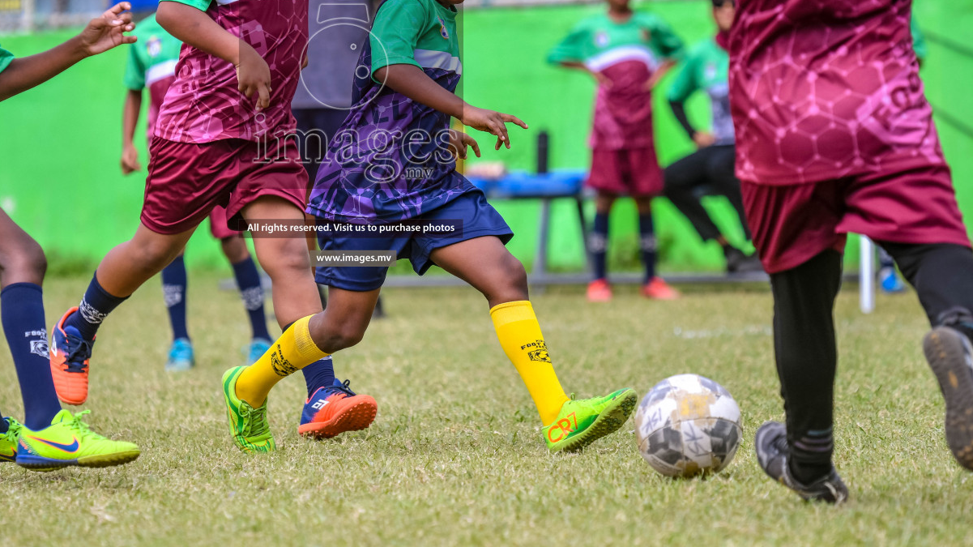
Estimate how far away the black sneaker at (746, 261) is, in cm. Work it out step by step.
Edge pixels: (726, 268), (763, 268)
Real size parallel to the image plane ≈ 23.6 cm
Size in pixels = 763 − 726 = 37 px
Focal length ≈ 2580 px
Depth = focal length × real size / size in pixels = 2580 × 23.6 / 37 = 1645.6 cm
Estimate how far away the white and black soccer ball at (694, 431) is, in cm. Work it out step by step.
Edge pixels: (634, 427), (741, 427)
Real size parallel to the image plane ≈ 26.8 cm
Size in pixels = 741 − 634 = 107 px
Depth = focal length × real size / size in pixels = 2580 × 26.8 / 107 = 646.2 cm
